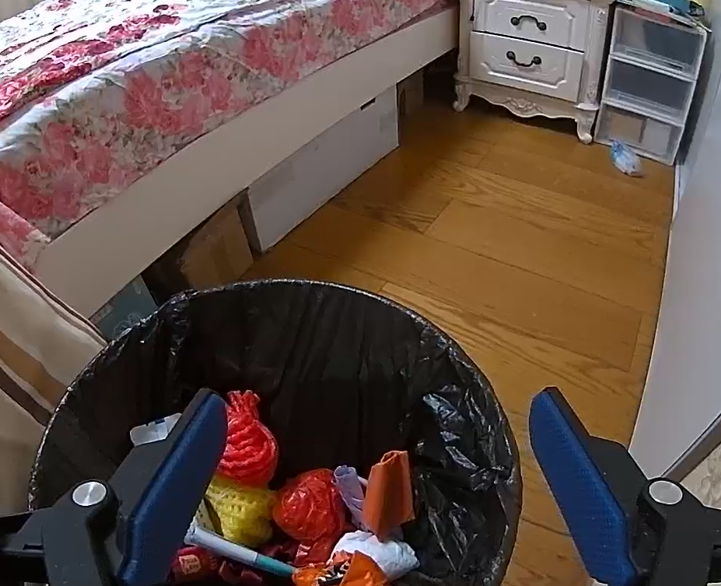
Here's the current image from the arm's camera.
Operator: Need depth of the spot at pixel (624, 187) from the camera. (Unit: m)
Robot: ~1.306 m.
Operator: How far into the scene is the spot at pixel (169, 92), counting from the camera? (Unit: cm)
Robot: ~72.1 cm.
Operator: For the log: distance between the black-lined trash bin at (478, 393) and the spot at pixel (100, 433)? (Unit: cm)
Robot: ~24.0 cm.
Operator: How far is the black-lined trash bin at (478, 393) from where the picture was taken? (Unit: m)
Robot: ~0.246 m.
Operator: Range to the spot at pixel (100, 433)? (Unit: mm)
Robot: ~275 mm.
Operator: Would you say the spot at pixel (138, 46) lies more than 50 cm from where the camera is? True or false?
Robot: True.
